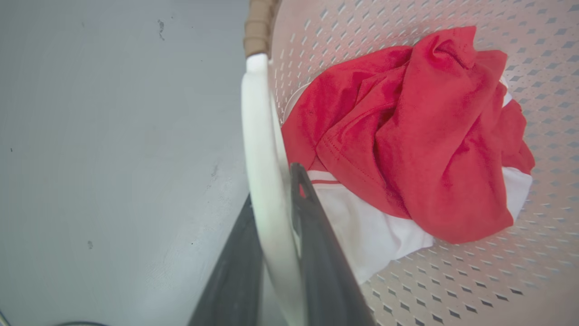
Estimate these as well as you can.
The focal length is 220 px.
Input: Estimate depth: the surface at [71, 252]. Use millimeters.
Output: Close to 387 mm.
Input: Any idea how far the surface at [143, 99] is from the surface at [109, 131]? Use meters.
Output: It's about 0.091 m.
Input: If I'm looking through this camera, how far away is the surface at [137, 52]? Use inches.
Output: 17.7 in, roughly.
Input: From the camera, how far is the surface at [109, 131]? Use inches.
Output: Looks like 16.7 in.
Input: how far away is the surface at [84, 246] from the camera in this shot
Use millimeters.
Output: 391 mm or so.
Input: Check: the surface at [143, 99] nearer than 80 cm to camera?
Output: yes
